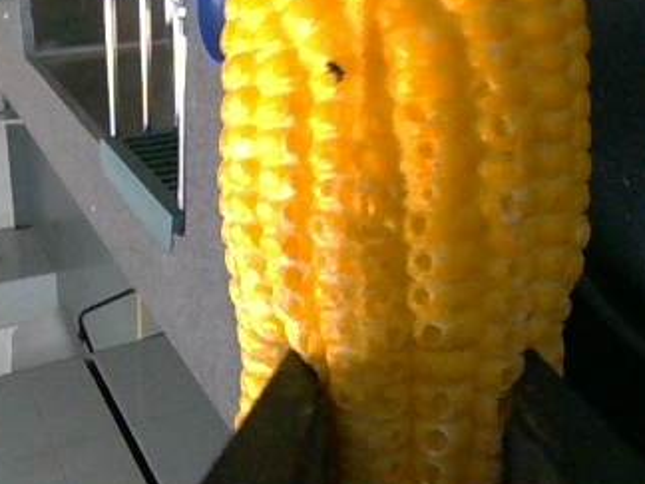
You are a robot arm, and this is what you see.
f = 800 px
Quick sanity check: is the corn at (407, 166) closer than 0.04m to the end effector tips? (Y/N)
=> Y.
